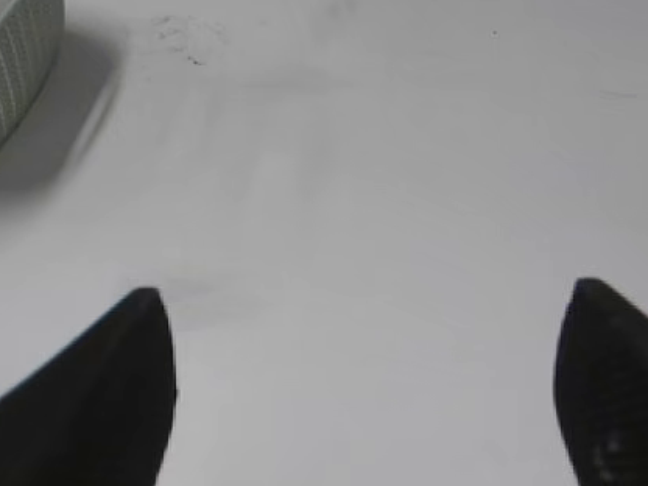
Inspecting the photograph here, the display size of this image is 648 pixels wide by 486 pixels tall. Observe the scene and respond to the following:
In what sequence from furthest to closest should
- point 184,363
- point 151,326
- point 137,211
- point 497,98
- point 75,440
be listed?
point 497,98
point 137,211
point 184,363
point 151,326
point 75,440

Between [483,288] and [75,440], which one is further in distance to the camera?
[483,288]

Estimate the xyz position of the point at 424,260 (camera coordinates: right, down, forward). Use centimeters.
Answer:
(4.9, 0.9, 37.3)

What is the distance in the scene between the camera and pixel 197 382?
0.335m

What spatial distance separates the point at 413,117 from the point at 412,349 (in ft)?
0.473

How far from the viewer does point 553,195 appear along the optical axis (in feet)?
1.302

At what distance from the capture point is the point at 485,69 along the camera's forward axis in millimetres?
452

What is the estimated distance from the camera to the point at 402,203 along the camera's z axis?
1.287 ft

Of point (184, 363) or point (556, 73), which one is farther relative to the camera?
point (556, 73)

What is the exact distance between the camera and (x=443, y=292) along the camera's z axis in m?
0.363

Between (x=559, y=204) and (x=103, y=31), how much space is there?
0.933ft

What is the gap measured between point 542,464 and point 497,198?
0.138 metres

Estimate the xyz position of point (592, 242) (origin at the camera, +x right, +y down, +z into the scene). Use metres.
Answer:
(0.136, 0.000, 0.380)

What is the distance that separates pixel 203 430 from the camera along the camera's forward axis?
1.063ft

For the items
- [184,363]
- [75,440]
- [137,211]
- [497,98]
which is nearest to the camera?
[75,440]

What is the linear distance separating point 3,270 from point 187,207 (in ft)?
0.283

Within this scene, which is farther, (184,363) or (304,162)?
(304,162)

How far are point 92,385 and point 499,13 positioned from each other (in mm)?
446

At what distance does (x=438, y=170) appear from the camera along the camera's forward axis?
0.406m

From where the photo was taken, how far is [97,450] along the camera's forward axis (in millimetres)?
94

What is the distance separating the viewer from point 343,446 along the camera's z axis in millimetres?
321

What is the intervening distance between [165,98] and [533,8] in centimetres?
24.3

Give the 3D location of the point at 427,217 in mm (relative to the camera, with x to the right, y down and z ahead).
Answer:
(53, -13, 387)
